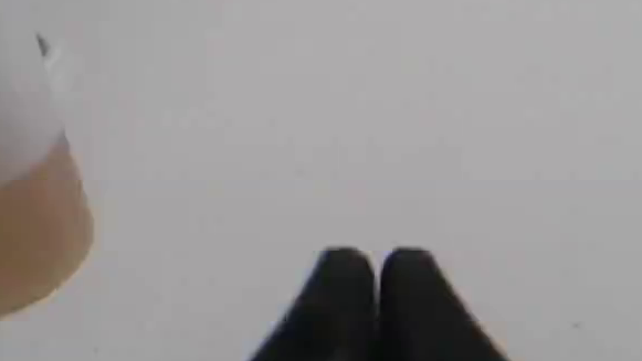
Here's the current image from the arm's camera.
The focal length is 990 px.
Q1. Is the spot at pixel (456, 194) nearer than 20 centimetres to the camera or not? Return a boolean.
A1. false

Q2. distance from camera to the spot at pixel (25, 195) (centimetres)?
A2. 37 centimetres

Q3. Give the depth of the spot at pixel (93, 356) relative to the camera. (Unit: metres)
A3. 0.36 metres

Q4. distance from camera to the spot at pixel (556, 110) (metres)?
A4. 0.46 metres

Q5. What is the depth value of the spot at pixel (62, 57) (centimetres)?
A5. 53 centimetres

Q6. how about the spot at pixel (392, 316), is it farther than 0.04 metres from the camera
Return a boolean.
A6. true

